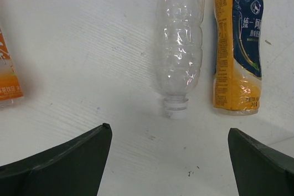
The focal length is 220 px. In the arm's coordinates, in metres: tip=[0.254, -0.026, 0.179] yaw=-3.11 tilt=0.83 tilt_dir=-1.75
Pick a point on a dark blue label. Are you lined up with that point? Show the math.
Dark blue label: at (238, 44)
Where the gripper would land if lowered straight down: (148, 109)
Offset right in the picture ~ 0.107 m
Offset up in the picture ~ 0.086 m
Picture right, in the arm's axes = (cos(yaw), sin(yaw)) = (cos(-3.11), sin(-3.11)) = (-1.000, -0.032)
Picture up, in the arm's axes = (-sin(yaw), cos(yaw)) = (0.032, -1.000)
Move = offset right * picture right + offset up * picture up = 0.107 * (-1.000, -0.032) + 0.086 * (0.032, -1.000) = (-0.104, -0.089) m
New position = tip + move = (0.254, -0.026) + (-0.104, -0.089) = (0.150, -0.115) m
Length of the move = sqrt((-0.104)**2 + (-0.089)**2) = 0.137 m
Lined up (within 0.02 m)? 0.137 >= 0.02, so no
